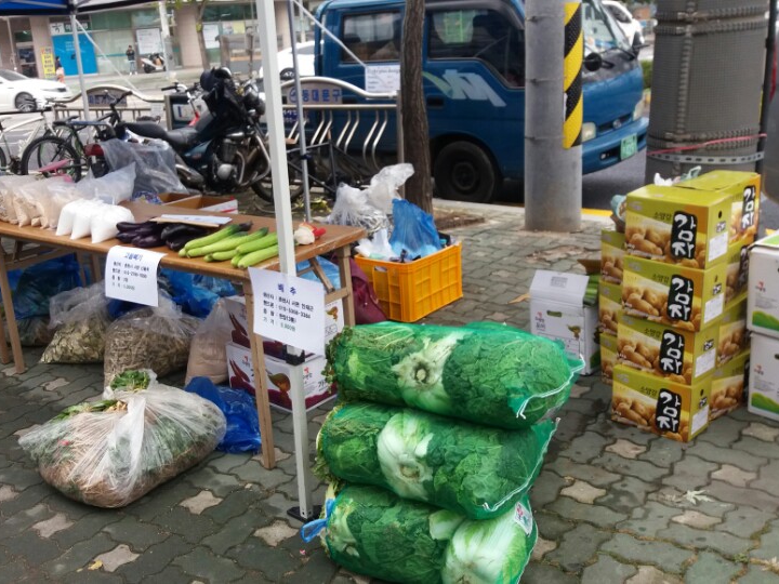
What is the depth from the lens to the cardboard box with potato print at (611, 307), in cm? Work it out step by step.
Edges: (609, 281), (609, 332)
Real span across the line of sight ≈ 24.9 cm
Span in pixels = 332 - 281 = 51 px
Focal length ≈ 810 px
Depth = focal length · real span / span in pixels = 810 · 24.9 / 51 = 395.5 cm
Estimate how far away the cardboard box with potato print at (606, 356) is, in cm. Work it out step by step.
Edges: (606, 332), (608, 380)
Real span across the line of sight ≈ 24.4 cm
Span in pixels = √((608 - 606)² + (380 - 332)²) = 48 px
Depth = focal length · real span / span in pixels = 810 · 24.4 / 48 = 411.8 cm
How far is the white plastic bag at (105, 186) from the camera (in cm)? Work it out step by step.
Edges: (77, 193), (136, 174)
Real span across the line of sight ≈ 37.3 cm
Span in pixels = √((136 - 77)² + (193 - 174)²) = 62 px
Depth = focal length · real span / span in pixels = 810 · 37.3 / 62 = 487.3 cm
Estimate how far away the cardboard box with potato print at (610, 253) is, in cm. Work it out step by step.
Edges: (613, 229), (612, 282)
Real span across the line of sight ≈ 25.1 cm
Span in pixels = √((613 - 612)² + (282 - 229)²) = 53 px
Depth = focal length · real span / span in pixels = 810 · 25.1 / 53 = 383.6 cm
